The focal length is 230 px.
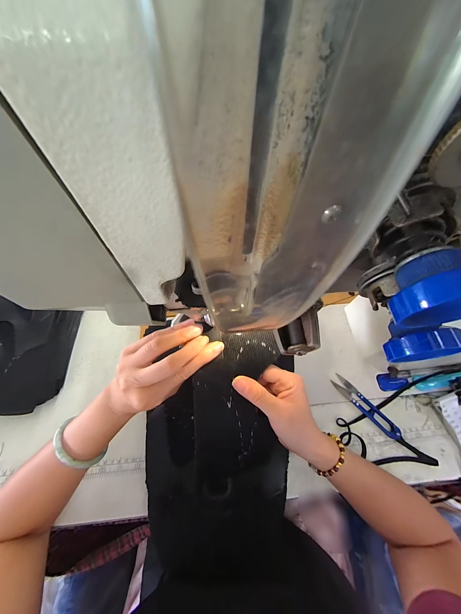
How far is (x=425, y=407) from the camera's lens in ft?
1.285

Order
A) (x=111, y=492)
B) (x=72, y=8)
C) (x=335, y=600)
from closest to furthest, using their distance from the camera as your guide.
(x=72, y=8), (x=111, y=492), (x=335, y=600)

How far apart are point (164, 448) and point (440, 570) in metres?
0.334

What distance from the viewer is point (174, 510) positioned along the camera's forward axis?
0.992 ft

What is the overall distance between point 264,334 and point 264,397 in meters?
0.062

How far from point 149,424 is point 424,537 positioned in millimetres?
362

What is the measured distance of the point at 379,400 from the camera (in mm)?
394

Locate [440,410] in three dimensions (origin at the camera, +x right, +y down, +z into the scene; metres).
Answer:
(0.340, 0.168, 0.374)

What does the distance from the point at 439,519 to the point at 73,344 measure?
60.8 centimetres

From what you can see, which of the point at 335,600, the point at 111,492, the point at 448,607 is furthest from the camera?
the point at 335,600

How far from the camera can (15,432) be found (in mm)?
367

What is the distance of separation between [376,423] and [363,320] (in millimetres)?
169

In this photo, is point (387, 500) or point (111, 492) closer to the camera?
point (387, 500)

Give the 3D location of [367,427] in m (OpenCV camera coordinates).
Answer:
(0.220, 0.195, 0.371)

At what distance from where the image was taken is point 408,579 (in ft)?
0.798

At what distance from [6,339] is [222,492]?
0.421 meters

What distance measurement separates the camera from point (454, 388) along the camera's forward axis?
401 millimetres

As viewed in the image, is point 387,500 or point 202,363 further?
point 387,500

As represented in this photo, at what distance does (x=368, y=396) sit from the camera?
39.6 cm

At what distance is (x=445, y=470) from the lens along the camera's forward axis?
1.115ft

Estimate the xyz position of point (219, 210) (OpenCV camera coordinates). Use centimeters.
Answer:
(-0.3, -3.0, 7.2)

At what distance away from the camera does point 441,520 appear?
0.275m

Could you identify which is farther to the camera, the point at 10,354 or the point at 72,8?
the point at 10,354
